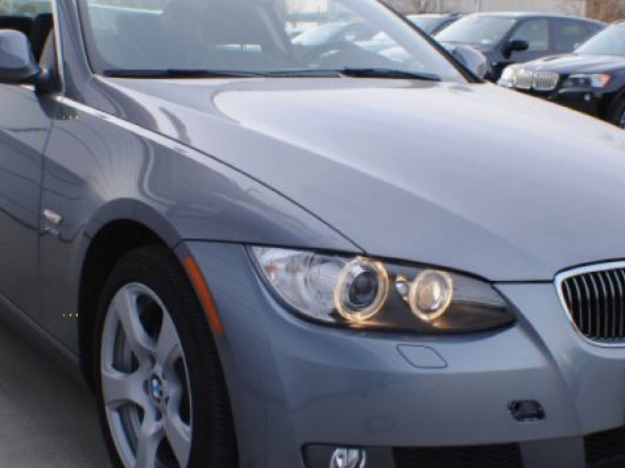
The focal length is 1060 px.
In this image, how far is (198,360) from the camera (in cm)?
241

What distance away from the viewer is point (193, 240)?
8.08 ft

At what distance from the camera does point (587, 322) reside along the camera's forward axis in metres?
2.37

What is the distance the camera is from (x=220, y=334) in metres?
2.34

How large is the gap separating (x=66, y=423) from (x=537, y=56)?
12.5m

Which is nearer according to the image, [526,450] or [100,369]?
[526,450]

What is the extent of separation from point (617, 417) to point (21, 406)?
205cm

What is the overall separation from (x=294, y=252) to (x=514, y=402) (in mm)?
572

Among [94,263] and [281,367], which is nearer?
[281,367]

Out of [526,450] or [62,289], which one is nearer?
[526,450]

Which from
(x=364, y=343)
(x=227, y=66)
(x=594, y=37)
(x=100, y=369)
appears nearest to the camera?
(x=364, y=343)

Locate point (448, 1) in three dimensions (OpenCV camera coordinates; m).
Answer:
(9.61, -16.33, 74.85)

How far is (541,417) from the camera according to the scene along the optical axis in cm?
228

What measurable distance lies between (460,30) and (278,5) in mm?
11554

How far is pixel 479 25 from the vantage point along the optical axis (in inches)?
592

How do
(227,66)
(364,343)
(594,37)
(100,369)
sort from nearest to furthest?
1. (364,343)
2. (100,369)
3. (227,66)
4. (594,37)

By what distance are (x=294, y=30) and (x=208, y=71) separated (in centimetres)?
61

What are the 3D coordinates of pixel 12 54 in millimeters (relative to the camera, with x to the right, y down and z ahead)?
(-935, -559, 3333)

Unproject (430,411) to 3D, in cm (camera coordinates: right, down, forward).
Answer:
(25, 37, 220)

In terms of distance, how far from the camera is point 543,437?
7.53 feet

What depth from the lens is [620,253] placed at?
97.6 inches

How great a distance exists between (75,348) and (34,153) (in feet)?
2.11

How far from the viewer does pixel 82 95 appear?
3199 millimetres
